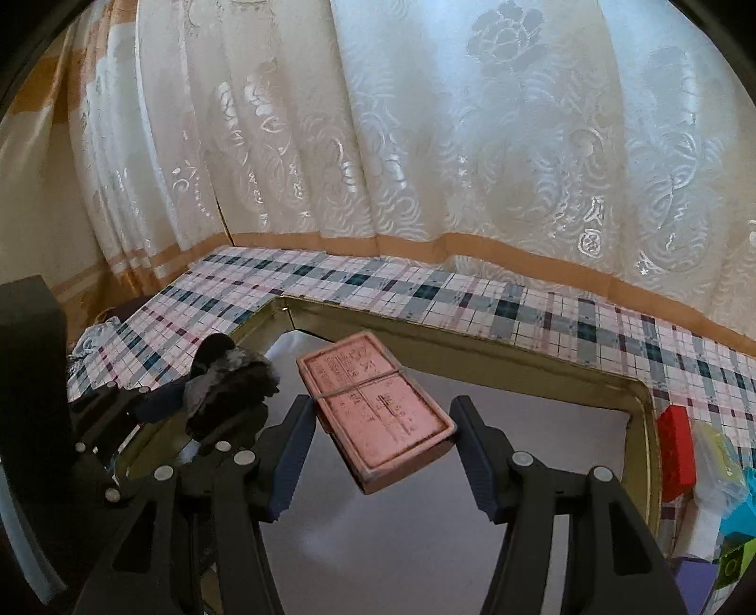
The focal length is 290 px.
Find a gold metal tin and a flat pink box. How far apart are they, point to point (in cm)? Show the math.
Gold metal tin: pixel (472, 352), depth ≈ 18.2 cm
Flat pink box: pixel (378, 411), depth ≈ 11.1 cm
Offset in the image plane ≈ 6.3 cm
Depth offset = 18.2 - 11.1 = 7.1 cm
Total distance = √(offset in the image plane² + depth offset²) = √(6.3² + 7.1²) = 9.5 cm
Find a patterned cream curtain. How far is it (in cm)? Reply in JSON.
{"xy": [426, 141], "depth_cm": 25.0}
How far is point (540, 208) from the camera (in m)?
0.24
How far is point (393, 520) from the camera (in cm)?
13.3
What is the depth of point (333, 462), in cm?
16.2
